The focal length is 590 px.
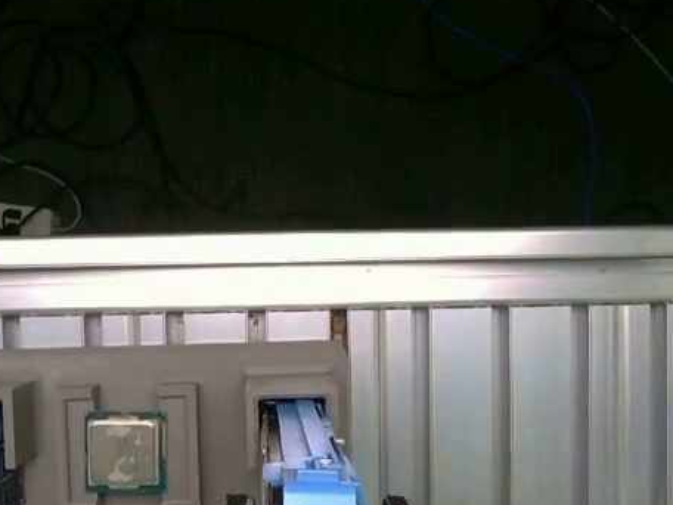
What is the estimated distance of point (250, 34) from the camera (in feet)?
3.691

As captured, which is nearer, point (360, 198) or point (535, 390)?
point (535, 390)

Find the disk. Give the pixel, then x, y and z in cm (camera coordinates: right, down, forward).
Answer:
(309, 442), at (-0.9, 5.9, 17.7)

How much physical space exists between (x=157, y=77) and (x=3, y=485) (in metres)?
0.988

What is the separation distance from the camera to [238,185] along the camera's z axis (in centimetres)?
110.9

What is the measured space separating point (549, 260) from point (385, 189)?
85.3 centimetres

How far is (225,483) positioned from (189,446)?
0.089ft

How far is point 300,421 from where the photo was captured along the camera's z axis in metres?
0.204

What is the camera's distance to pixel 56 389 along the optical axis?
10.12 inches

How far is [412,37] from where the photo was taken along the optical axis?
45.66 inches

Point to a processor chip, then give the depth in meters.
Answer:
(126,452), 0.250 meters

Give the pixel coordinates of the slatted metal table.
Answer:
[523, 421]

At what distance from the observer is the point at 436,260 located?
292 millimetres

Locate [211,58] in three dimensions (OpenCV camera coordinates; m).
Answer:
(-0.238, -0.367, 1.116)

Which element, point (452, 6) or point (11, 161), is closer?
point (11, 161)

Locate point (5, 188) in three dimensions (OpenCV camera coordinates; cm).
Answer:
(-63.0, -12.4, 106.7)

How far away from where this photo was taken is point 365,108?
1.144 metres

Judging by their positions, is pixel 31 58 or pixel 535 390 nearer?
pixel 535 390

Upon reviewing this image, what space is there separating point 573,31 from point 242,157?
0.685 metres

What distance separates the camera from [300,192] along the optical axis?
112.2 cm

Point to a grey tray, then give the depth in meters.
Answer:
(52, 377), 0.260 meters
